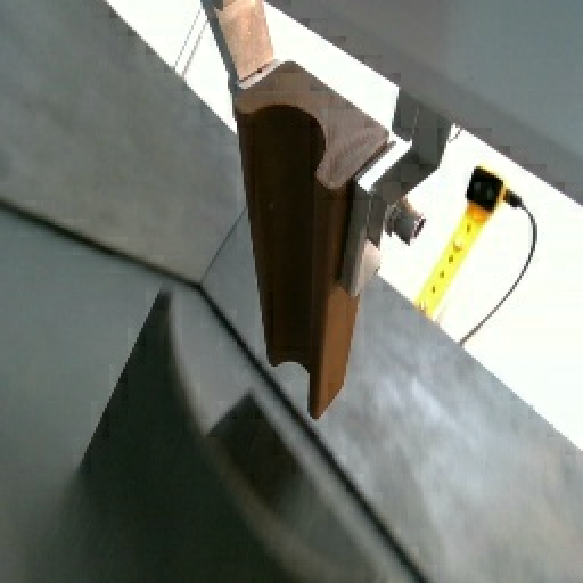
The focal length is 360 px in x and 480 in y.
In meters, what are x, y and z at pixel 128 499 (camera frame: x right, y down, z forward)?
(-0.065, 0.065, 0.148)

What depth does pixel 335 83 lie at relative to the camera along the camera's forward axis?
27.60 inches

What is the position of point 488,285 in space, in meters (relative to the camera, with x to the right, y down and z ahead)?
(0.292, -0.009, 0.508)

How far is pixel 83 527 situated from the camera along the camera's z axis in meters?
0.145

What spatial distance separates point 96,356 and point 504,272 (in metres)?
0.514

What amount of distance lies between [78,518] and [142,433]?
0.036 m

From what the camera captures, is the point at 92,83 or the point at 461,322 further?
the point at 461,322

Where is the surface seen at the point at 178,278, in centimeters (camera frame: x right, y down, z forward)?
(-13.0, -1.4, 43.7)

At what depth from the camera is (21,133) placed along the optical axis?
297 millimetres

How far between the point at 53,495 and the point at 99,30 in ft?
1.198

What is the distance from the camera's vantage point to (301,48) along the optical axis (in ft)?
2.472

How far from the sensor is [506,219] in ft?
1.684

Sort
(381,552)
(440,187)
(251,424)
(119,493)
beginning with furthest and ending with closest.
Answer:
(440,187) → (381,552) → (251,424) → (119,493)

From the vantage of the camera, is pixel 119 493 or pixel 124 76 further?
pixel 124 76

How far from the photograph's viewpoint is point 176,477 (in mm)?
137

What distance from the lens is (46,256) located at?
11.05 inches

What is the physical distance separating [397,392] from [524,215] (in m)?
0.304

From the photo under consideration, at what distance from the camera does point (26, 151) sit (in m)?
0.299

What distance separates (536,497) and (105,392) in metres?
0.366

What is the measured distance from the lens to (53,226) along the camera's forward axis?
1.035ft

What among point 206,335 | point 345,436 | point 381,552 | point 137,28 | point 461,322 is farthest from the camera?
point 137,28

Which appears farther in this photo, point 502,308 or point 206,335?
point 502,308

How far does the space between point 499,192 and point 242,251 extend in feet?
1.119
